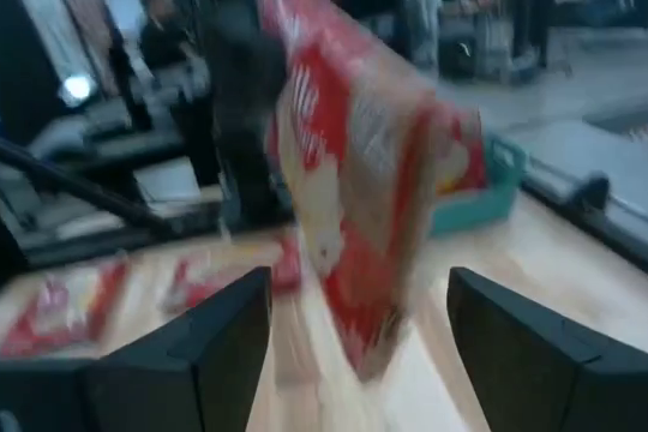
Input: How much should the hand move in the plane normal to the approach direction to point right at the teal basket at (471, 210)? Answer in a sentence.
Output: To center the teal basket at (471, 210) on the tool axis, the gripper moves 16.1 centimetres to the right and 9.9 centimetres down.
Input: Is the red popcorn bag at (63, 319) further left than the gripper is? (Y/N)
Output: Y
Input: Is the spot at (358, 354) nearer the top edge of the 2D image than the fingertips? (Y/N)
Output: N.
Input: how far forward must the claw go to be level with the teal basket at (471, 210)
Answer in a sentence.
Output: Depth-wise, along the approach, the teal basket at (471, 210) lies in front of the fingers by 34.2 centimetres.
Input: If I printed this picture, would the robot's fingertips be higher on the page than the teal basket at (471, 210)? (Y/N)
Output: N.
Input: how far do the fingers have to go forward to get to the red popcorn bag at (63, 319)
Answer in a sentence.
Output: In the pointing direction, the distance still to close between the jaws and the red popcorn bag at (63, 319) is 25.1 centimetres.
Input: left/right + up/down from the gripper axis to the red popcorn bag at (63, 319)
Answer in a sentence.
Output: To line the gripper up with the red popcorn bag at (63, 319) in its own frame, it should move 29.3 centimetres to the left and 19.1 centimetres down.
